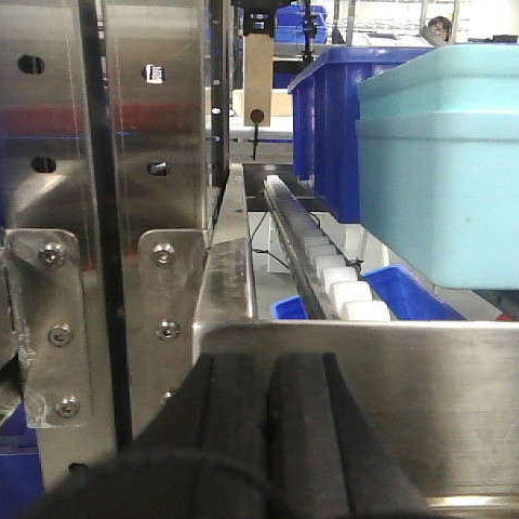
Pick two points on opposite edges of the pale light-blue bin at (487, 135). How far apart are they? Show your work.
Actual size ≈ 13.1 cm
Edges: (487, 45), (487, 288)
Size in pixels = 288 - 45 = 243 px
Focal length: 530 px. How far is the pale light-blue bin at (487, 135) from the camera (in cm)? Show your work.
Distance from the camera = focal length × actual size / size in pixels = 530 × 13.1 / 243 = 28.6 cm
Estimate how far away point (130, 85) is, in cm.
27.1
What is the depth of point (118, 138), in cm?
27.8
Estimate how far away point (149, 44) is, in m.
0.265
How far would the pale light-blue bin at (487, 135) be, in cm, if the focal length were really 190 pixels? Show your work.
Distance from the camera = focal length × actual size / size in pixels = 190 × 13.1 / 243 = 10.2 cm
